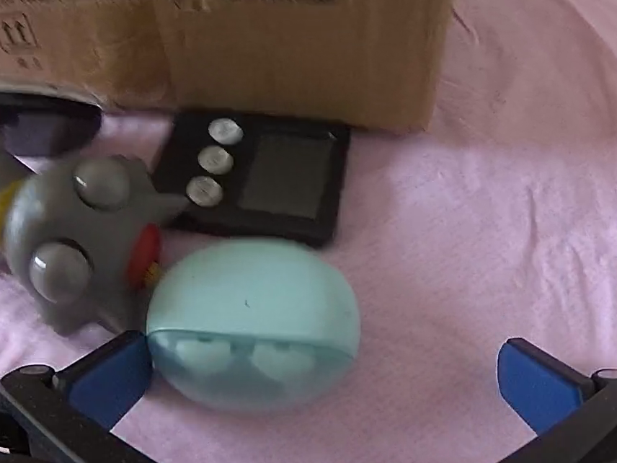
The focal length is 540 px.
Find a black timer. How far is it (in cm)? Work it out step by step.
Position in the image: (251, 174)
Edges: (155, 163), (342, 187)
Apparent size = √((342 - 155)² + (187 - 163)²) = 189 px
Physical size ≈ 6.7 cm
Distance = focal length · physical size / apparent size = 540 · 6.7 / 189 = 19.1 cm
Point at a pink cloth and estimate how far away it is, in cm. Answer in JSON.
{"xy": [555, 213], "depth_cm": 18.7}
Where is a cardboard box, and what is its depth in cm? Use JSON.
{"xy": [335, 31], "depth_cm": 16.6}
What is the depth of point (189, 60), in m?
0.18
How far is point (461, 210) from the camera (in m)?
0.19
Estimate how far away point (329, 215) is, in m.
0.18
